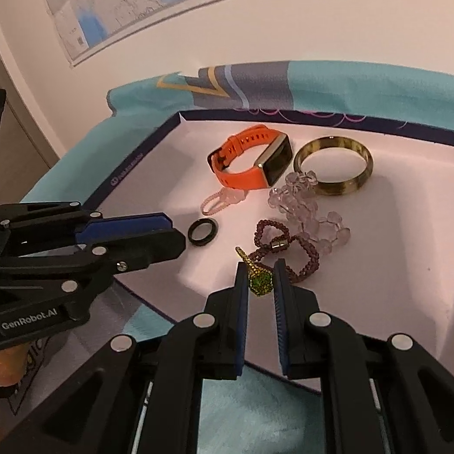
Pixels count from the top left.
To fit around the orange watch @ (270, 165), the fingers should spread 6 centimeters.
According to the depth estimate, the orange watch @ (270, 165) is 20 centimeters from the camera.
